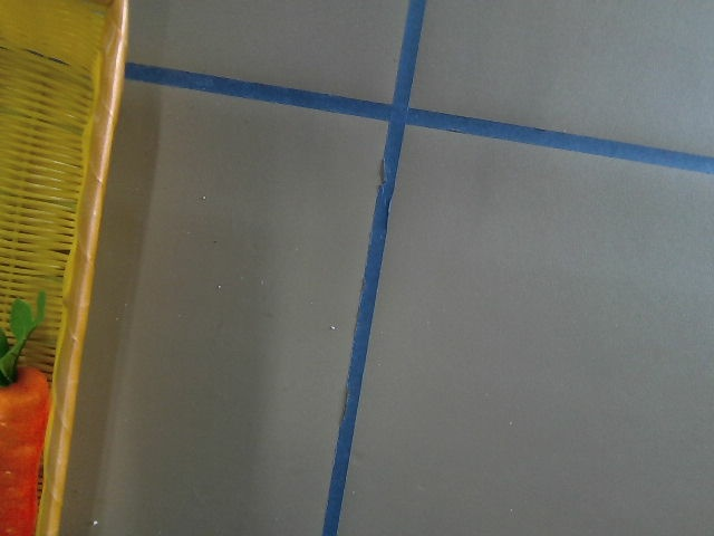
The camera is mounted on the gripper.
Question: What's the distance from my viewpoint to pixel (269, 240)?
Answer: 324mm from the camera.

Question: Depth reading at pixel (169, 314)?
Answer: About 329mm from the camera.

Question: For this image, determine the depth of pixel (66, 198).
Answer: I'd estimate 313mm.

Question: What distance is there between pixel (387, 228) and pixel (441, 457)?
Answer: Roughly 158mm in a straight line.

Question: Give me the range from the camera to pixel (473, 284).
Answer: Its depth is about 331mm.

Question: Distance, pixel (169, 314) to pixel (485, 289)?
Answer: Somewhere around 203mm.

Question: Report the depth value at pixel (387, 228).
Answer: 325mm or so.

Question: the depth at pixel (441, 457)?
Answer: Pixel (441, 457) sits about 347mm away.

